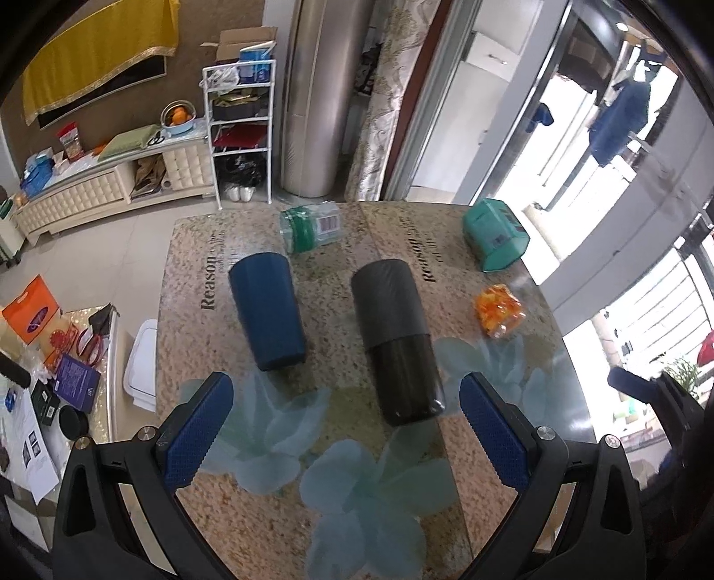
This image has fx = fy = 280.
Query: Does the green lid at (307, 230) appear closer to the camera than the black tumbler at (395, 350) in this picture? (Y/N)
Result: N.
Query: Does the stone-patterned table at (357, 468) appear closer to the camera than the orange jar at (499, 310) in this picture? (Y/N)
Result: Y.
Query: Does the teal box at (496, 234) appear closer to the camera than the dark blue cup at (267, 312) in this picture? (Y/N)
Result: N.
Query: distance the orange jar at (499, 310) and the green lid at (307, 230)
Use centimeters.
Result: 28.0 centimeters.
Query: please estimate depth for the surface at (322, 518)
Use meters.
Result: 0.217 meters.
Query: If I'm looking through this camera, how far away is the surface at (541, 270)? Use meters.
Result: 1.705 meters.
